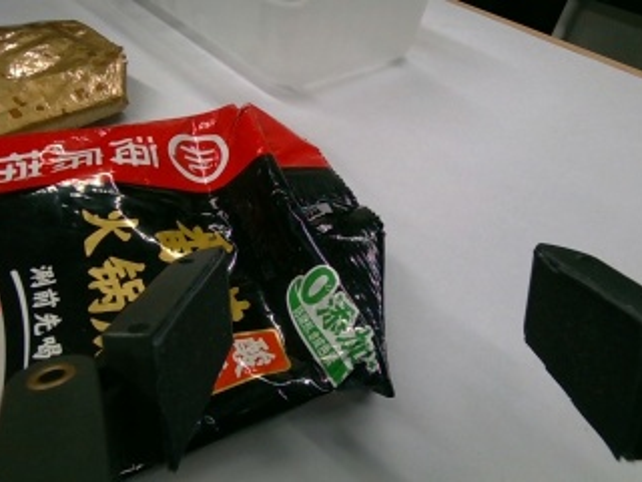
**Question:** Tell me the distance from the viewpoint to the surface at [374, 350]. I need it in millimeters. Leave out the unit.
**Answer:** 121

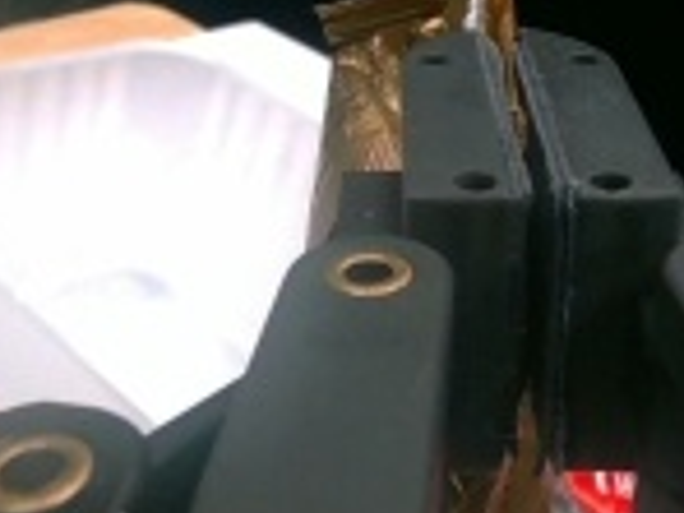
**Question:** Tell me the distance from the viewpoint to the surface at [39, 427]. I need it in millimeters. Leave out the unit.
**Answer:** 67

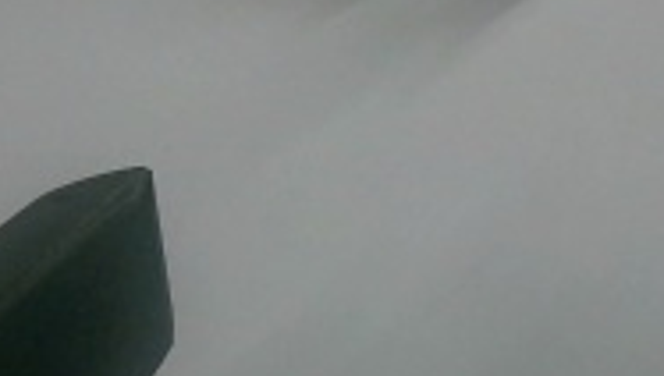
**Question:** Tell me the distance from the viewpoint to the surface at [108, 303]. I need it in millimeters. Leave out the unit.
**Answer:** 86

